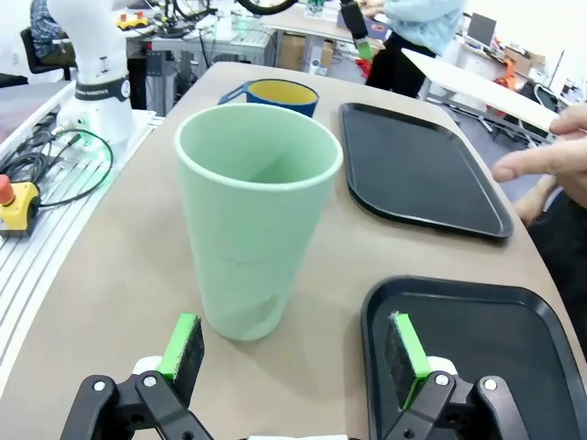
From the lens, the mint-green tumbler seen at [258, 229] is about 0.16 m away.
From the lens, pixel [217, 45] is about 1.44 m away.
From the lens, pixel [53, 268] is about 0.41 m away.
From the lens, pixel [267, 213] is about 0.15 m away.
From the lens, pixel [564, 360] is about 0.26 m away.
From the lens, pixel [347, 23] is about 0.46 m away.
